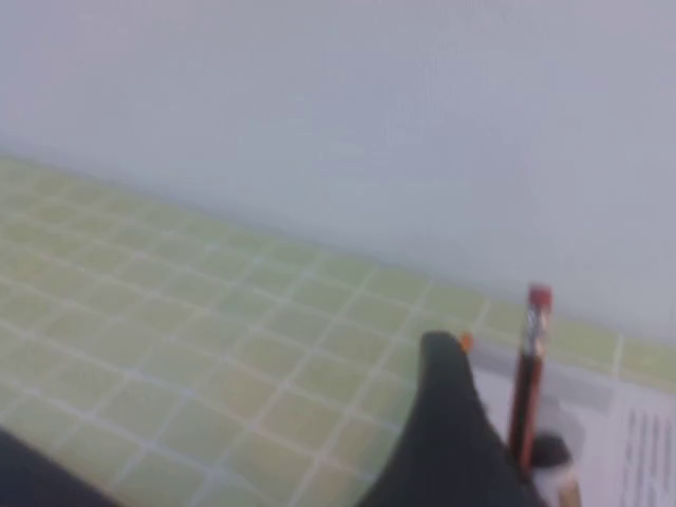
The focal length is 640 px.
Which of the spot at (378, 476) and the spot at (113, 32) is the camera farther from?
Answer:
The spot at (113, 32)
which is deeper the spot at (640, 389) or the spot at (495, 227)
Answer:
The spot at (495, 227)
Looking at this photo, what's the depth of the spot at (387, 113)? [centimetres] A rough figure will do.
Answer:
About 48cm
